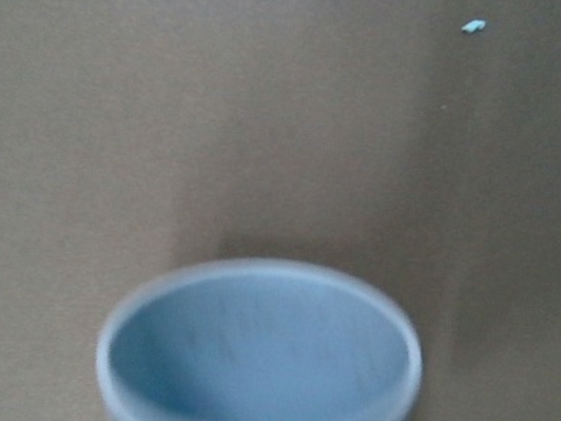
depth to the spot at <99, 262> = 20 cm
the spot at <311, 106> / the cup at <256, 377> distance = 9 cm
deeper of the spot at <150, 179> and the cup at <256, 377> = the spot at <150, 179>
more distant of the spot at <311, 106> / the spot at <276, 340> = the spot at <311, 106>
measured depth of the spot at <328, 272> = 19 cm
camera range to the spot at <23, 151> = 20 cm
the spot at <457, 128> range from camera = 20 cm
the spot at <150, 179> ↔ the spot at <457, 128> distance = 11 cm
